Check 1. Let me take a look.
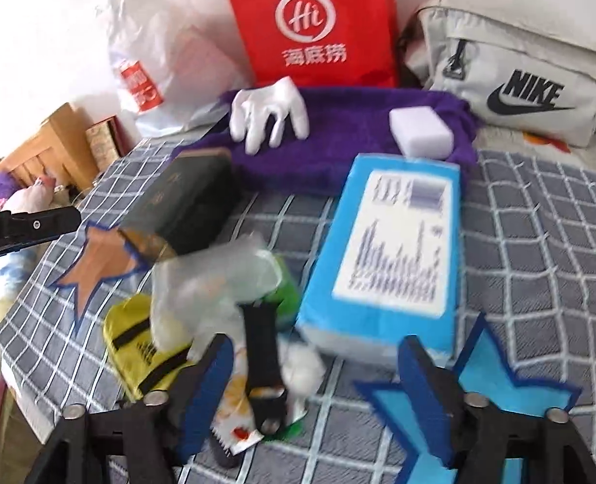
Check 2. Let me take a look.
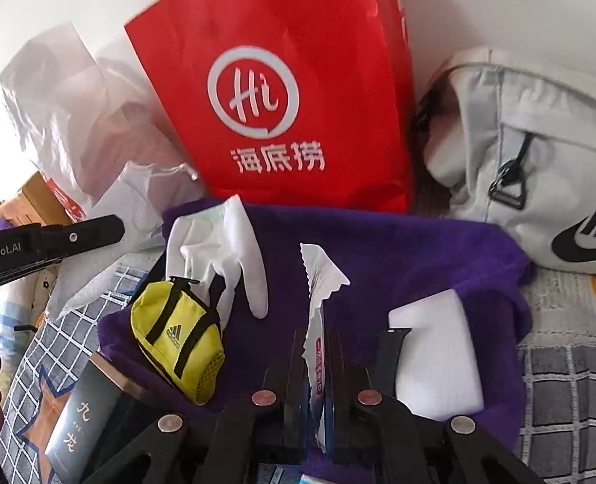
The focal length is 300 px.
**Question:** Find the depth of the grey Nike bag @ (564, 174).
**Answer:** ~15.2 centimeters

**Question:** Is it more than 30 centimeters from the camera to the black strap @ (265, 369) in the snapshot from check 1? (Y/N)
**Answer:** N

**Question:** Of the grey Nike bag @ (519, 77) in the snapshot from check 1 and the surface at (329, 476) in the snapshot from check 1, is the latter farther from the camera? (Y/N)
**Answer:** N

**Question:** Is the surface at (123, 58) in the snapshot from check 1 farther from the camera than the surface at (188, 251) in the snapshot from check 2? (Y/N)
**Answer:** Y

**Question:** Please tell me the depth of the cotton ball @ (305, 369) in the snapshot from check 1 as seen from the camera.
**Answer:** ~17.9 centimeters

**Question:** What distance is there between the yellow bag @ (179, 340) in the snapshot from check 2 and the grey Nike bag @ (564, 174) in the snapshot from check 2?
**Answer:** ~32.7 centimeters

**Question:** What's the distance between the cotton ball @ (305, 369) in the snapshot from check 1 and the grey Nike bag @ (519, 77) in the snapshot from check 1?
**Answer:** ~42.8 centimeters

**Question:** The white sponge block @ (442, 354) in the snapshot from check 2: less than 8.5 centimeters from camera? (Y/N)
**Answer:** N

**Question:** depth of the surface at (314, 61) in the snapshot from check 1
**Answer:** ~39.1 centimeters

